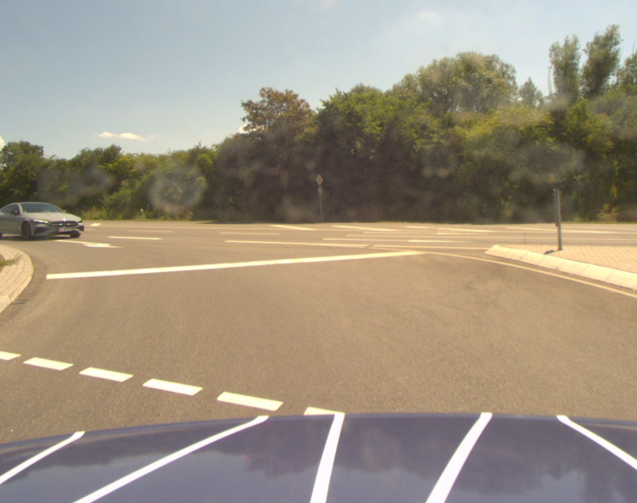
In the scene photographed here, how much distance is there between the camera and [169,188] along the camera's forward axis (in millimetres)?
43425

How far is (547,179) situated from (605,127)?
459 centimetres

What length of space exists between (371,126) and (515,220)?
38.7 ft

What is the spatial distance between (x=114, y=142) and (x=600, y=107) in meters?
47.1

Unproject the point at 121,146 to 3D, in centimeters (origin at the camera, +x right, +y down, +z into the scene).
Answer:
(-2235, -1200, 4949)

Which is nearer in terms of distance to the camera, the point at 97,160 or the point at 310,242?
the point at 310,242

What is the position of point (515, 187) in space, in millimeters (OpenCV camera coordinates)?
(12489, -4066, 26549)

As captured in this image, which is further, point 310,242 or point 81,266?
point 310,242

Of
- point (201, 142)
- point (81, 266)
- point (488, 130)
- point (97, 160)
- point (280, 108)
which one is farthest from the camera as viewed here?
point (97, 160)

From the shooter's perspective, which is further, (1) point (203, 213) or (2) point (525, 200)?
(1) point (203, 213)

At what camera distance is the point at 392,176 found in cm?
3067

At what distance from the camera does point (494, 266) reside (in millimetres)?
8683

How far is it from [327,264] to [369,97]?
25.5 meters

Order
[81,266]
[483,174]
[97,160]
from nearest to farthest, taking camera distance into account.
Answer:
1. [81,266]
2. [483,174]
3. [97,160]

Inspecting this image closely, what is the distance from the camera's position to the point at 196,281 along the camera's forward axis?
8278 millimetres

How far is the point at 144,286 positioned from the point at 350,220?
23.8 m

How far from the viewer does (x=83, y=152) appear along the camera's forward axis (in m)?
51.2

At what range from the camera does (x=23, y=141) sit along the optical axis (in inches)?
2424

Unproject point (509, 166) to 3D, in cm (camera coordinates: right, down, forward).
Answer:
(1153, -511, 2512)

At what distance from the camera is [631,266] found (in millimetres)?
7424

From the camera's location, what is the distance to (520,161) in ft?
82.0

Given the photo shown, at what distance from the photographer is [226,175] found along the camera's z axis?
41.1 m

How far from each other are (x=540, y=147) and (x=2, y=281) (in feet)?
83.5
